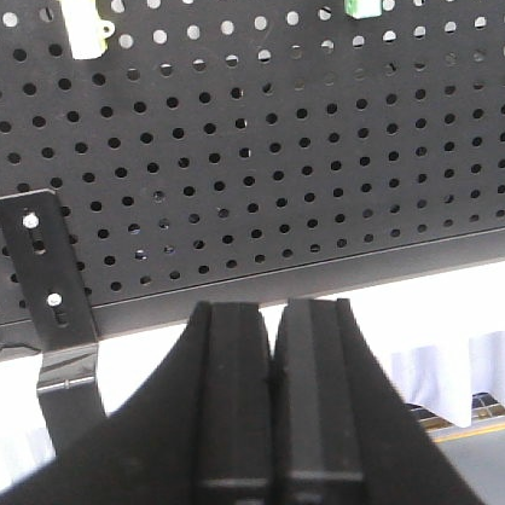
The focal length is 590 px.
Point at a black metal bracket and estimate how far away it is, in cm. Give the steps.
Position in the image: (32, 220)
Edges: (34, 324), (89, 311)
Size in the image = sqrt((89 - 34)**2 + (324 - 311)**2) = 57 px
Real size ~ 2.9 cm
Distance from the camera = focal length * real size / size in the image = 590 * 2.9 / 57 = 30.0 cm
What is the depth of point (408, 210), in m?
0.328
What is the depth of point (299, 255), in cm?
32.7
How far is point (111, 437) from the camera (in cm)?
7.0
